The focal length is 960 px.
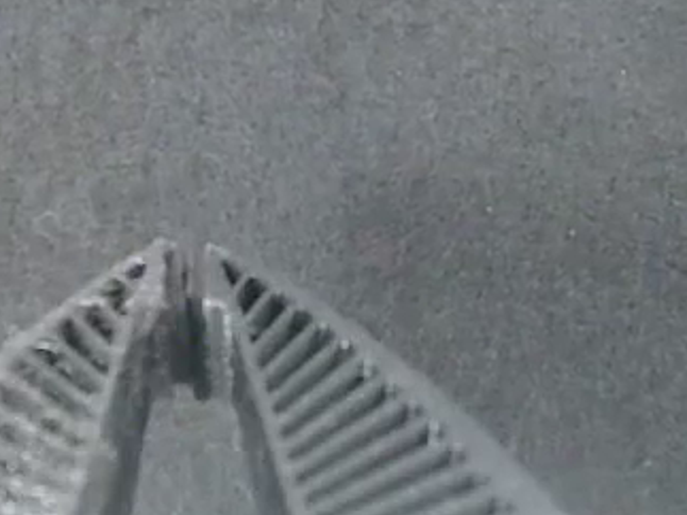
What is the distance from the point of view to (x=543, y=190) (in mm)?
175

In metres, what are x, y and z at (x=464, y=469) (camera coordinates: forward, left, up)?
(0.094, -0.011, -0.020)

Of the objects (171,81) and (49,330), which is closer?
(49,330)

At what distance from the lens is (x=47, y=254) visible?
0.552 ft

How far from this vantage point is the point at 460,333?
17.1 centimetres

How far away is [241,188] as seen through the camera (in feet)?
0.56

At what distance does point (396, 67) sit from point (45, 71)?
2.57 inches

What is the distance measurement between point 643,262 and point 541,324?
21 millimetres

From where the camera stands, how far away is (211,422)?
0.543ft

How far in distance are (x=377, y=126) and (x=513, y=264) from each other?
0.03 metres

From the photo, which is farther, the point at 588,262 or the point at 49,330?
the point at 588,262

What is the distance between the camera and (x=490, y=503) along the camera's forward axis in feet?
0.30

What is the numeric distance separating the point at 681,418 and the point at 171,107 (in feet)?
0.34

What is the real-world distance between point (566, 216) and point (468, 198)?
0.02 meters

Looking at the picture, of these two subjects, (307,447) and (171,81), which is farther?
(171,81)

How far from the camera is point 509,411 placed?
169mm

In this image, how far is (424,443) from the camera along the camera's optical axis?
100 millimetres

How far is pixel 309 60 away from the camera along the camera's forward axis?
176mm

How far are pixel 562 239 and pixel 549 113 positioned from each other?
0.076 feet

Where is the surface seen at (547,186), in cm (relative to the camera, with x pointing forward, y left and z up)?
(17.6, -3.6, 1.3)

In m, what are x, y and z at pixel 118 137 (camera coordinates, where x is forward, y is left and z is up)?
(0.172, 0.041, 0.022)
